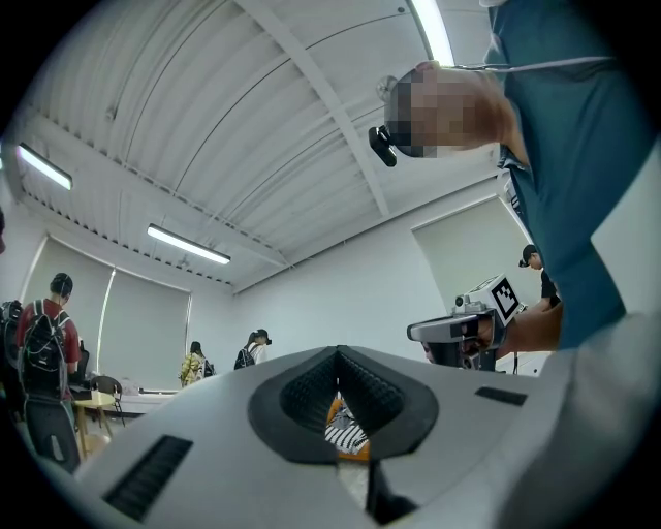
Does point (277, 274) fall at a range of less than 5 m from the camera? Write 1 for yes and 0 for no.
1

Tell me the distance from the camera to point (239, 253). (Unit: meters)
2.47

Quick one: depth of point (417, 248) (meters)?
1.83

More than 4 m between the camera and point (356, 205)? Write 1 for yes and 0 for no.
0

What's nearer the camera in this picture, point (316, 346) or point (376, 181)?
point (376, 181)

Distance of point (392, 222) from the lens (meters)?
2.12

Could you tell me how far apart point (392, 222) and point (277, 274) really are (meters)?
2.32

Roughly how far is point (239, 253) from point (316, 346) in the actual scene (meters)?
2.01

